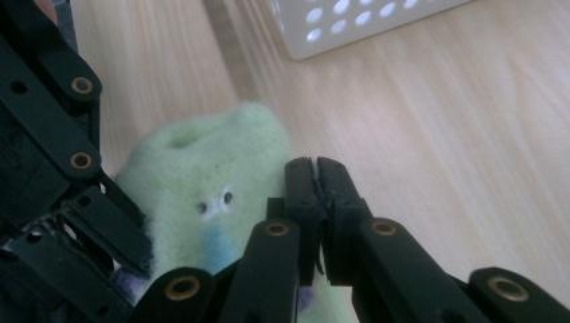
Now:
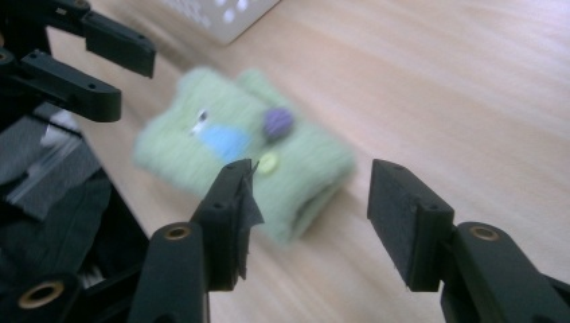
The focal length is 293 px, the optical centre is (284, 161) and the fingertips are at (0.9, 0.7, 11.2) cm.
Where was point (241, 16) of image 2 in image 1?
[327, 39]
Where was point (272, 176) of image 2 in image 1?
out of view
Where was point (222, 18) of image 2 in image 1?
[305, 34]
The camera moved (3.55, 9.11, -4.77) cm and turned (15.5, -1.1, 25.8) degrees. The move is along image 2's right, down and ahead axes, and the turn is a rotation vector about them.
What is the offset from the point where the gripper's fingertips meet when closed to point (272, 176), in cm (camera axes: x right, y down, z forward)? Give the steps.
Match in image 1: out of view, so can't triangulate
Depth by eye ≈ 13.0 cm
Right of the camera = (x - centre x) · depth / focal length = (272 - 284) · 13.0 / 293 = -0.5 cm
Down from the camera = (y - centre y) · depth / focal length = (176 - 161) · 13.0 / 293 = 0.7 cm
Offset = (right, down, depth) - fingertips = (-0.5, 0.7, 13.0) - (0.9, 0.7, 11.2) = (-1.4, 0.0, 1.8) cm
Between the fingers? no
